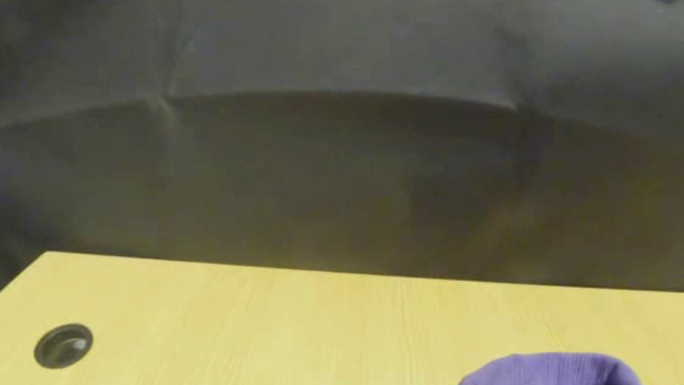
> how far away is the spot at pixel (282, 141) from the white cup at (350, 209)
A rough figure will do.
White cup not visible.
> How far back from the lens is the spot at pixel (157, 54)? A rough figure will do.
About 33 centimetres.
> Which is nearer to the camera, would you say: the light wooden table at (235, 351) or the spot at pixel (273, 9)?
The light wooden table at (235, 351).
